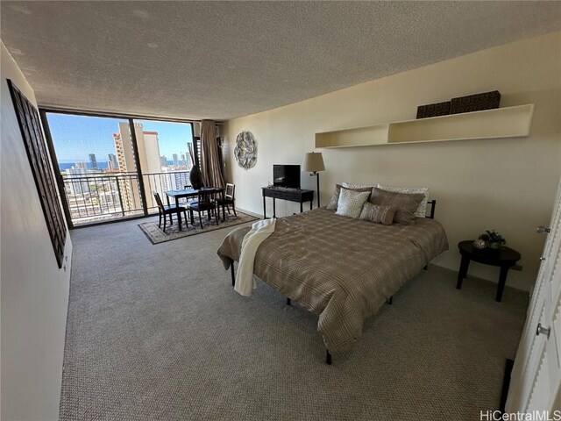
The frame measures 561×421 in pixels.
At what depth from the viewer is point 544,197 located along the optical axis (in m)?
2.18

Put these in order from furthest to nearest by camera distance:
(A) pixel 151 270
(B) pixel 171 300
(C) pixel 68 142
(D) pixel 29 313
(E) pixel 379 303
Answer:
1. (C) pixel 68 142
2. (A) pixel 151 270
3. (B) pixel 171 300
4. (E) pixel 379 303
5. (D) pixel 29 313

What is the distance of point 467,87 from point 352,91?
1.42 m

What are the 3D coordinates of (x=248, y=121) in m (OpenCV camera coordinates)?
(-0.77, -2.14, 5.53)

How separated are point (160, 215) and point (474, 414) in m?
5.05

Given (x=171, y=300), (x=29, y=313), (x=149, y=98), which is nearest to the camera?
(x=29, y=313)

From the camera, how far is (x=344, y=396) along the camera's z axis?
140 cm

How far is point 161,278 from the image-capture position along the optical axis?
2.80 m

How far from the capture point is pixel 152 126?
596 cm

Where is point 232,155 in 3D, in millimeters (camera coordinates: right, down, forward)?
(-1314, -1507, 6320)

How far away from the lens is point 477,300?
225 centimetres

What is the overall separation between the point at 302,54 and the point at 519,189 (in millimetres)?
2548

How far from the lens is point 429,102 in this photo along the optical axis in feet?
8.96

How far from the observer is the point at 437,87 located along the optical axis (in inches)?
105

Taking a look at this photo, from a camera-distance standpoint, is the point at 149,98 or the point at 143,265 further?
the point at 149,98

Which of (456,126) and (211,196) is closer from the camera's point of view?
(456,126)

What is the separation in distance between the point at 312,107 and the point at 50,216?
12.8ft

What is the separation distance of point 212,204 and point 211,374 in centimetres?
360

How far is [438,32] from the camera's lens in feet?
6.41

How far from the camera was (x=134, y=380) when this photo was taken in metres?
1.53

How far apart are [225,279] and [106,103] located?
384 cm

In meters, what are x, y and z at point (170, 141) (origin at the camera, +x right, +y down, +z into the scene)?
(-3.00, -1.87, 6.26)
